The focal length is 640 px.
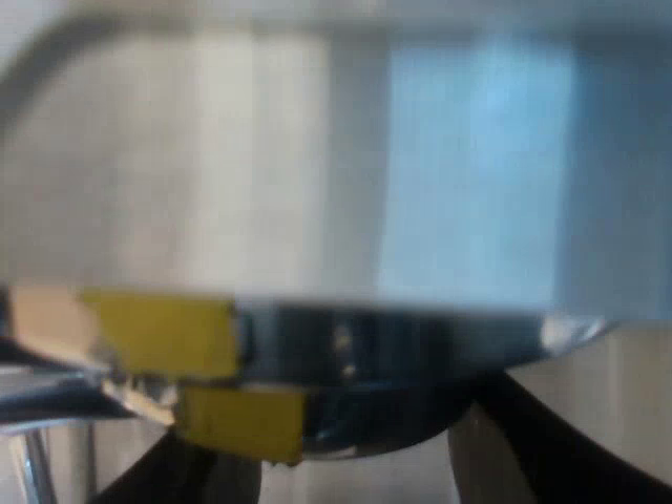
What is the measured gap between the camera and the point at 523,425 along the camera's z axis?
0.265 ft

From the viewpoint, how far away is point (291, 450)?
0.235ft

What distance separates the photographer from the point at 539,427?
8.0cm

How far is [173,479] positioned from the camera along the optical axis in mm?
74

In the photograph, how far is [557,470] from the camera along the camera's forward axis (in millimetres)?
72

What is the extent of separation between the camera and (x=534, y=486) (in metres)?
0.072

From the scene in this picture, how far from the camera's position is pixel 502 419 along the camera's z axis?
8.4 centimetres

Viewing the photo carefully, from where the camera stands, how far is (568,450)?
74 mm
